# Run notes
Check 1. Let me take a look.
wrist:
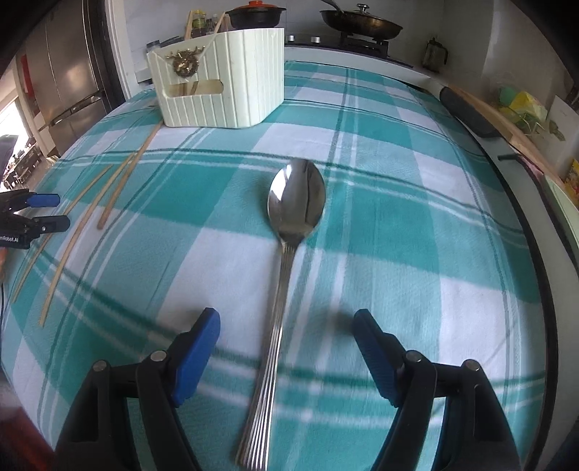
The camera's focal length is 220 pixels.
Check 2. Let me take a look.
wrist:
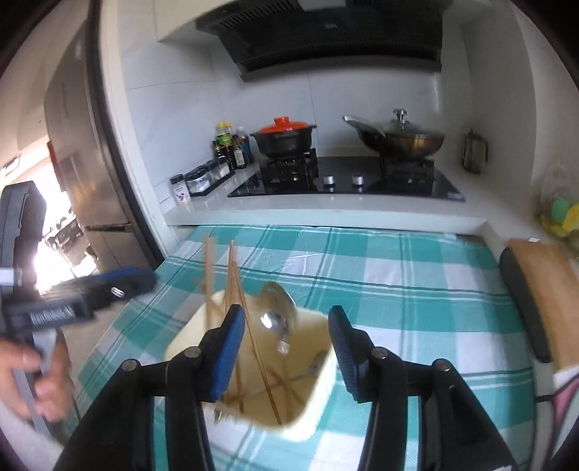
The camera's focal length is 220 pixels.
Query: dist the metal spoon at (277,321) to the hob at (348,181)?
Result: ~21.6 in
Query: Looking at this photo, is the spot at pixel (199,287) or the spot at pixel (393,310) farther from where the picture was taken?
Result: The spot at pixel (199,287)
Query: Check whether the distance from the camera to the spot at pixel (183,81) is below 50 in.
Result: Yep
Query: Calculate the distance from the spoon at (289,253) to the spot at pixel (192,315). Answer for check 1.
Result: ~2.8 in
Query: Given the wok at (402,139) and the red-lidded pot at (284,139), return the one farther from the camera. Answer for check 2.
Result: The red-lidded pot
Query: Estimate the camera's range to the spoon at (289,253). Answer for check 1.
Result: ~5.6 in
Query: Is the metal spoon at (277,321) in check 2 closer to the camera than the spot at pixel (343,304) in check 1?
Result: Nope
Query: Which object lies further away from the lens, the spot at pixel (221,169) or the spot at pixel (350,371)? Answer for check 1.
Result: The spot at pixel (221,169)
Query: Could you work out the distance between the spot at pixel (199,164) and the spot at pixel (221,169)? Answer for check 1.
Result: ~1.2 in
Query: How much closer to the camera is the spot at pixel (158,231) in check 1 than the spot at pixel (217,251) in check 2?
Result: 16.3 in
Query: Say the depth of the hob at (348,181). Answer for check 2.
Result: ~25.8 in
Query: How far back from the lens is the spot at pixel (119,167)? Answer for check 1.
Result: ~8.3 in
